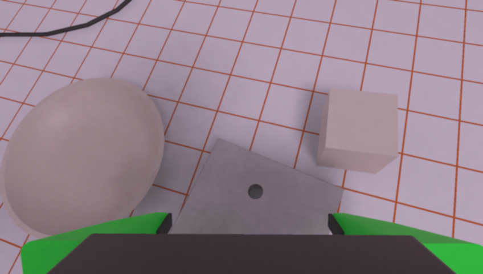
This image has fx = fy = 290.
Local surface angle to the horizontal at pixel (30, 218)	54 degrees
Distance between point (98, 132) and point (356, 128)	167 millimeters
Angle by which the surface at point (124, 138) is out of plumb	90 degrees
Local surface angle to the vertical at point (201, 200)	90 degrees
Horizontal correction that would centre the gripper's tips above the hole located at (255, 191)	18 millimeters
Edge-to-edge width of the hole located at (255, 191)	9 millimeters
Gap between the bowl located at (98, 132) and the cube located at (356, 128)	91 millimeters
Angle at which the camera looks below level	68 degrees
